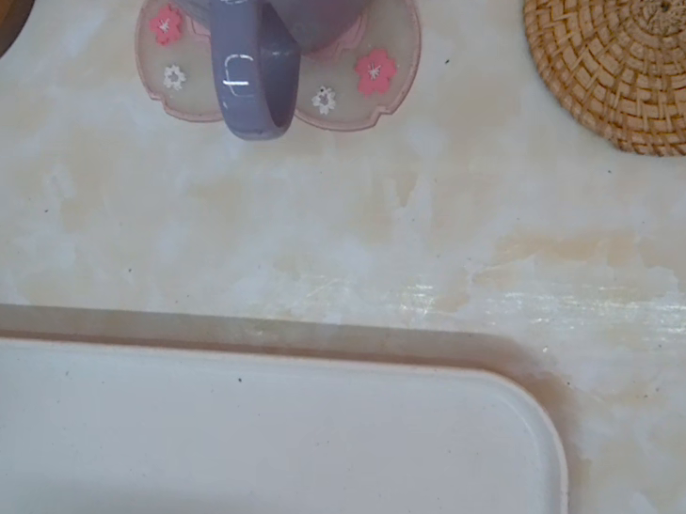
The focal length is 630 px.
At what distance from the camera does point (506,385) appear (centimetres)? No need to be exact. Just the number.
23

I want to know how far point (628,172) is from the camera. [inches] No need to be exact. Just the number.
9

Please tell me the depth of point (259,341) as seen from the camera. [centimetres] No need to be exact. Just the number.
26

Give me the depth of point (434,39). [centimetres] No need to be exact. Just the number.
25

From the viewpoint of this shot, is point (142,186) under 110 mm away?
No

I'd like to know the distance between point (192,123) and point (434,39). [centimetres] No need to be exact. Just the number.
11

